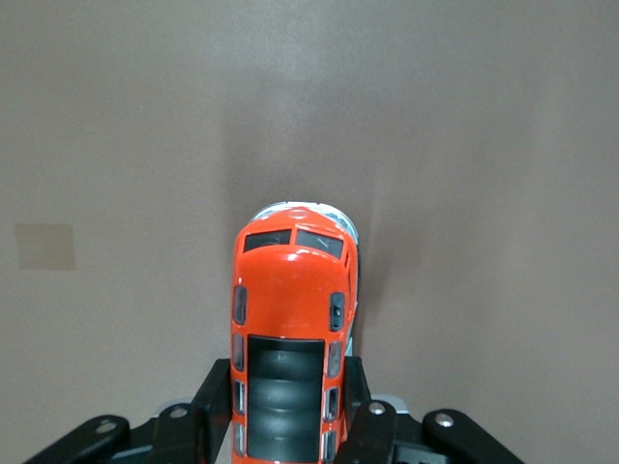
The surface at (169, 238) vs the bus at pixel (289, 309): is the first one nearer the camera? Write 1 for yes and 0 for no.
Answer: 0
